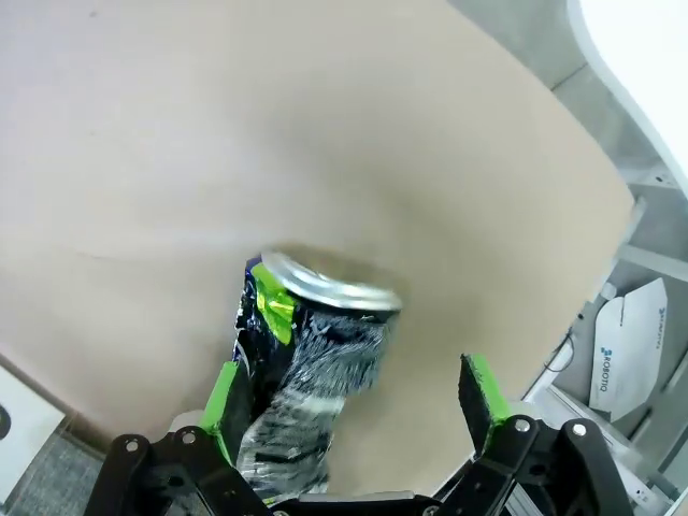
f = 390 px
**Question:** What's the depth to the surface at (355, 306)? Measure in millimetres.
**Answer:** 143 millimetres

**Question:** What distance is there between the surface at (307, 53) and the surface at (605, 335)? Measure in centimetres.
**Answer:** 141.3 centimetres

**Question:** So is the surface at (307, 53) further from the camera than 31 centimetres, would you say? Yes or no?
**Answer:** no

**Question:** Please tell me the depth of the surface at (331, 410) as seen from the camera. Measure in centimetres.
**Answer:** 16.0 centimetres

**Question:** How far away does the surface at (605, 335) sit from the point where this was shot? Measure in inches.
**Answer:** 45.2 inches

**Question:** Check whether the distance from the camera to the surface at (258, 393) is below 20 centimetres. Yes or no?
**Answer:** yes

